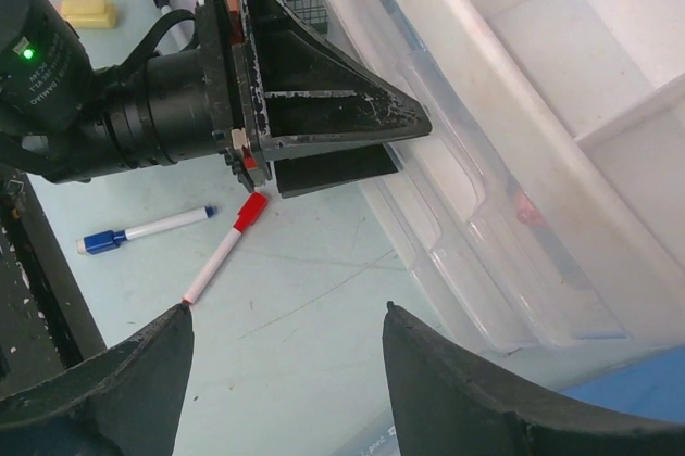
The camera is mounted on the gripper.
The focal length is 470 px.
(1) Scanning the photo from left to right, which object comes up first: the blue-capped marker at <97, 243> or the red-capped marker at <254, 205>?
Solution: the blue-capped marker
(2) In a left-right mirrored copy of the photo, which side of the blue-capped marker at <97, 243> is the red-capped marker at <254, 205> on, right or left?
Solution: left
